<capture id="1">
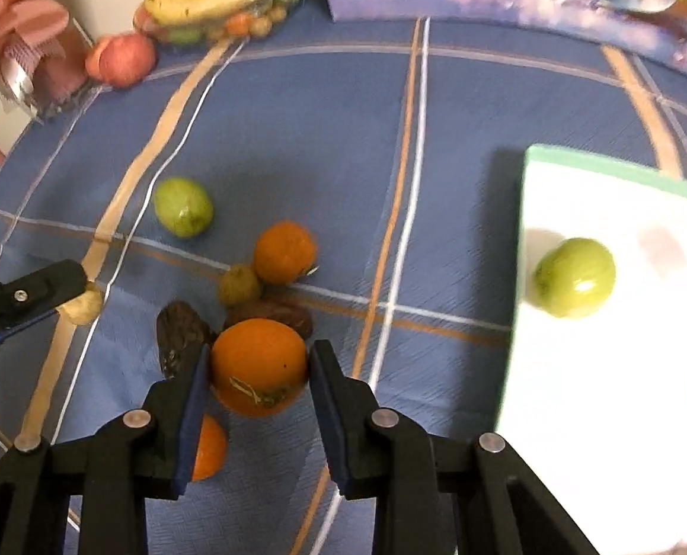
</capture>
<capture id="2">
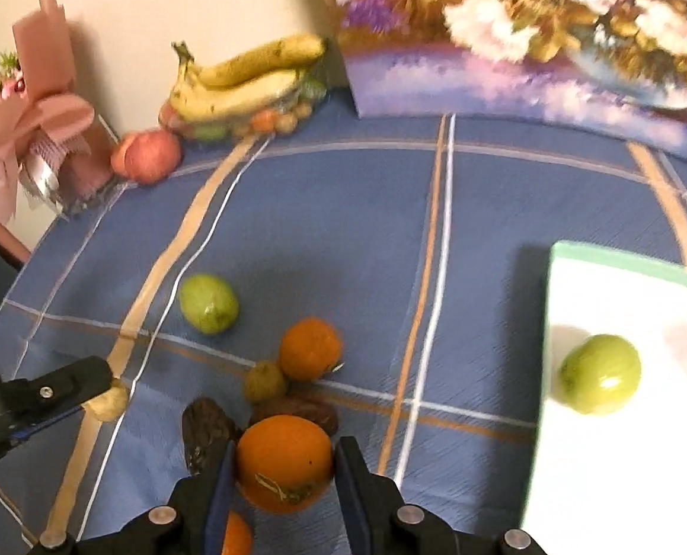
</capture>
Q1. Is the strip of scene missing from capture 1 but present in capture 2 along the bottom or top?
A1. top

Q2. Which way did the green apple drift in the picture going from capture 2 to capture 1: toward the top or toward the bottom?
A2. toward the top

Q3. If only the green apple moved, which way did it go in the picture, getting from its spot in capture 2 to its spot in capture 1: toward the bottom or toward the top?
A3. toward the top

